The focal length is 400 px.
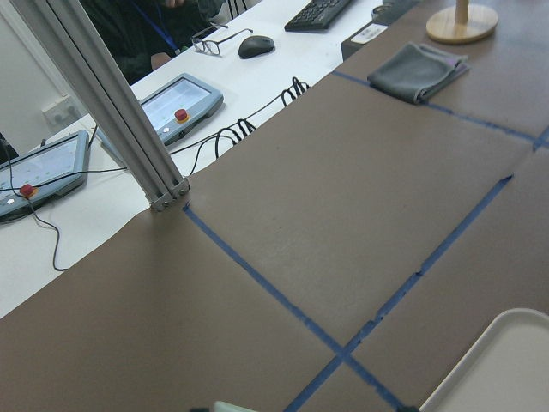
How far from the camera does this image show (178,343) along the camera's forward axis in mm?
481

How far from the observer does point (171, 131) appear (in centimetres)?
93.1

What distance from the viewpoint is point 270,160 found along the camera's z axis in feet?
2.187

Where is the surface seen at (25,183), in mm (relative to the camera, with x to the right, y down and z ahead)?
(-614, -62, 979)

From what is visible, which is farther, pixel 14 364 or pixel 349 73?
pixel 349 73

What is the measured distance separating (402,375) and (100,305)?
1.320 feet

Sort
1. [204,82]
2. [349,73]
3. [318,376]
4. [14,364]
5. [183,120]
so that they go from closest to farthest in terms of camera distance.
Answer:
1. [318,376]
2. [14,364]
3. [349,73]
4. [183,120]
5. [204,82]

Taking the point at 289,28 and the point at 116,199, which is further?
the point at 289,28

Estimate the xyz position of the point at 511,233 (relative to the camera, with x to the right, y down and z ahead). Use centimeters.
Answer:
(27.5, 3.0, 46.3)

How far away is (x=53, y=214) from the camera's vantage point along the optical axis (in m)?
0.910

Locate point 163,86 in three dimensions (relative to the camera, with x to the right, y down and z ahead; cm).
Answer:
(-32.0, -35.0, 114.4)

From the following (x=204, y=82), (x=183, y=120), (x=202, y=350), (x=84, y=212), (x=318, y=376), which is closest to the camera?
(x=318, y=376)

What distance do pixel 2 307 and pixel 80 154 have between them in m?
0.410

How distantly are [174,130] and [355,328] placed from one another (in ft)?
2.189

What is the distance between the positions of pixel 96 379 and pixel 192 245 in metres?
0.206

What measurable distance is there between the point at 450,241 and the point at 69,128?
3.589 feet

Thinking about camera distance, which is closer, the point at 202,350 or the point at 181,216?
the point at 202,350

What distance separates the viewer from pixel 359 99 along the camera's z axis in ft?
2.337

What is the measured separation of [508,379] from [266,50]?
99.5cm

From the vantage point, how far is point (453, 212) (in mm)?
503

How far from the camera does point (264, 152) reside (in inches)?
26.89

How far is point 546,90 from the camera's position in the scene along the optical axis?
60.5 centimetres

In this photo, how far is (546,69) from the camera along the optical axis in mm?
636
